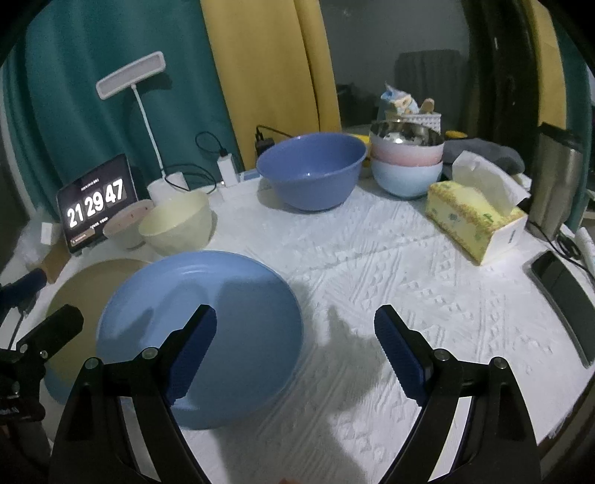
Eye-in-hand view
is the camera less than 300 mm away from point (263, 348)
yes
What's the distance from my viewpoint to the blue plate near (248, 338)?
approx. 188 mm
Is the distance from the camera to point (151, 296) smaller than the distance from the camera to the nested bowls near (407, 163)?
yes
